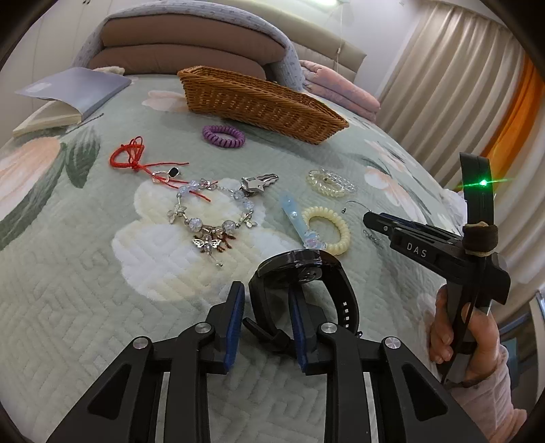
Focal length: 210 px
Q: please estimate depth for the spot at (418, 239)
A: The spot at (418, 239) sits about 13.7 centimetres away.
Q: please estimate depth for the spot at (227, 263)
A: The spot at (227, 263) sits about 13.6 centimetres away.
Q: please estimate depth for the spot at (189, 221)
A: The spot at (189, 221) sits about 13.9 centimetres away.
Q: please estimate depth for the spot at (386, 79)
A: The spot at (386, 79) sits about 162.7 centimetres away.
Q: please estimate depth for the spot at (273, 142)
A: The spot at (273, 142) sits about 28.6 centimetres away.
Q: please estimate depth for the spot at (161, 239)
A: The spot at (161, 239) sits about 12.8 centimetres away.
